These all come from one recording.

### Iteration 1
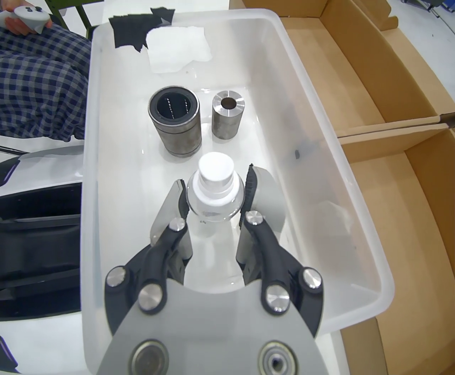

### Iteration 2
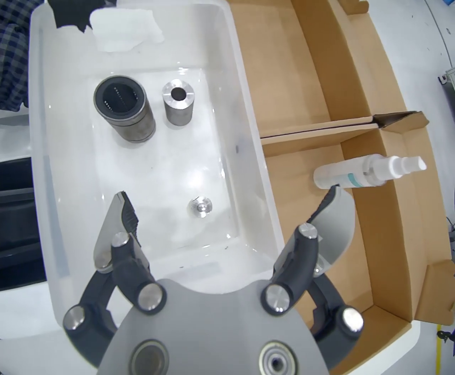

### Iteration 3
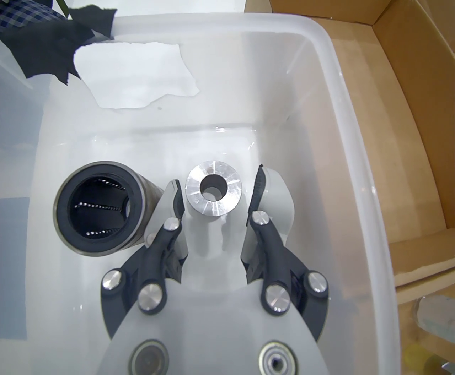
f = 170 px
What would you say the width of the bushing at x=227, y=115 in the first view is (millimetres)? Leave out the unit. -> 35
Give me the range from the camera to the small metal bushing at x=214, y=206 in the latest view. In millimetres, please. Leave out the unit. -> 112
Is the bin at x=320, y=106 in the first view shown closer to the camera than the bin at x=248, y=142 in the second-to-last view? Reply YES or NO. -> YES
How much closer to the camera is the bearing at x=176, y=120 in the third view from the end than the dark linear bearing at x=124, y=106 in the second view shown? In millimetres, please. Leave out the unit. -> 42
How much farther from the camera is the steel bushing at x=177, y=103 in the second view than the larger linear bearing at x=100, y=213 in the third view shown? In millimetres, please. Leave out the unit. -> 88
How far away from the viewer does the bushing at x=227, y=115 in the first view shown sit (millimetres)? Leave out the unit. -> 191
